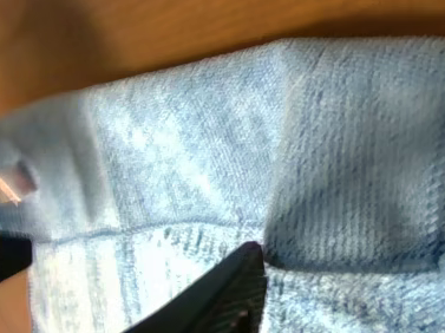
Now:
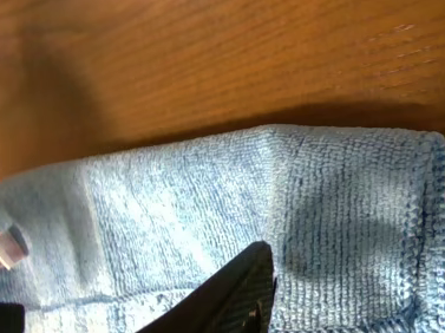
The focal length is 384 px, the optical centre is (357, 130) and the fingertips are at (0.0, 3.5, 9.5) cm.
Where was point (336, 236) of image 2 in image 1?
[357, 159]
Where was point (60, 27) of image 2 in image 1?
out of view
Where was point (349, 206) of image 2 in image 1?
[376, 124]
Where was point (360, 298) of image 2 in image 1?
[382, 228]
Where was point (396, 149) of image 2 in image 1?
[434, 56]
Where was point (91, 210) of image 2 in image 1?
[96, 141]
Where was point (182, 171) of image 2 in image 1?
[189, 94]
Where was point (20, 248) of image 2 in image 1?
[29, 182]
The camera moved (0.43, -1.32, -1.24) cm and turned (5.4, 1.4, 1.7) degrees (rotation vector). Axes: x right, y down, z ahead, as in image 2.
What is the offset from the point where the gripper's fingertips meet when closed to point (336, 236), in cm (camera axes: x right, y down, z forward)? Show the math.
In image 1: (357, 159)
Lens distortion: small
With the camera's turn undone = (357, 159) rotated by (-5.4, -1.4, -1.7) degrees = (349, 196)
Parallax in y = 196 - 236 = -40 px
Pixels from centre = 196 - 130 = 66 px
Depth = (focal length · move down - pixels from centre · move ahead) / parallax = (384 · (-1.32) - 66 · (-1.24)) / (-40) = (-506.88 - (-81.84)) / (-40) = -425.04 / (-40) = 10.6 cm
Right of the camera = (x - centre x) · depth / focal length = (336 - 357) · 10.6 / 384 = -0.6 cm
Down from the camera = (y - centre y) · depth / focal length = (236 - 130) · 10.6 / 384 = 2.9 cm
Offset = (right, down, depth) - fingertips = (-0.6, 2.9, 10.6) - (0.0, 3.5, 9.5) = (-0.6, -0.6, 1.1) cm
Is that point where the fingertips would close? maybe
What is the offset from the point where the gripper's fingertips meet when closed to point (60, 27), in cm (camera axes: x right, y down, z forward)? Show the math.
In image 1: out of view, so can't triangulate
Depth ≈ 21.0 cm
Right of the camera ≈ -16.5 cm
Down from the camera ≈ -5.7 cm
Offset = (right, down, depth) - fingertips = (-16.5, -5.7, 21.0) - (0.0, 3.5, 9.5) = (-16.5, -9.2, 11.5) cm
Is that point where the fingertips would close? no
